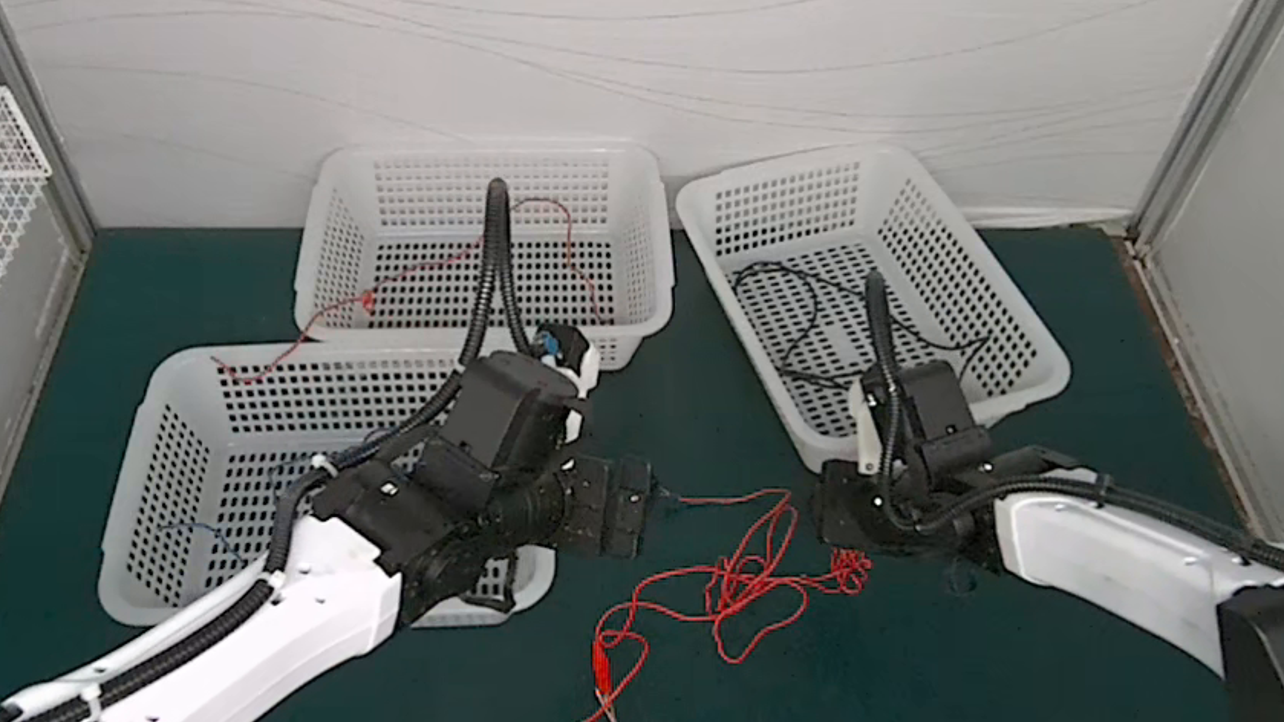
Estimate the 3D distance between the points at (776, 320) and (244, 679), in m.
0.772
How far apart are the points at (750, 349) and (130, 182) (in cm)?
69.5
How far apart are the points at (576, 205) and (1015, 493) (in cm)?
66.8
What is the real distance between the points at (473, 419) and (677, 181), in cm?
57.6
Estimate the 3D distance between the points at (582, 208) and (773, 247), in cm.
21.2
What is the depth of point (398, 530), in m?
0.580
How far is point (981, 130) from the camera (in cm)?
117.7
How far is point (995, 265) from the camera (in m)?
1.081
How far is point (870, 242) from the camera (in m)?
1.229
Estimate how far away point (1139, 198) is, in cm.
125.8
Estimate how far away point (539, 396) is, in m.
0.629
